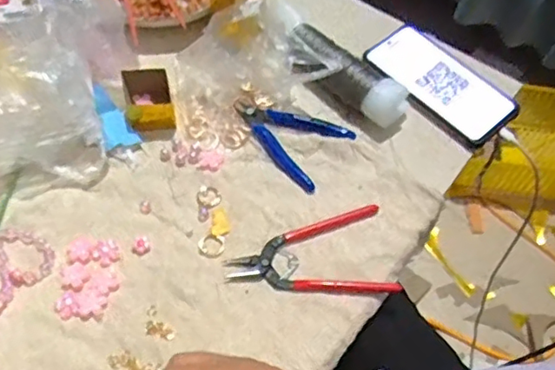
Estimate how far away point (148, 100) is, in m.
0.54
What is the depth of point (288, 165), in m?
0.56
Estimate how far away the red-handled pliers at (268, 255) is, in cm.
51.1
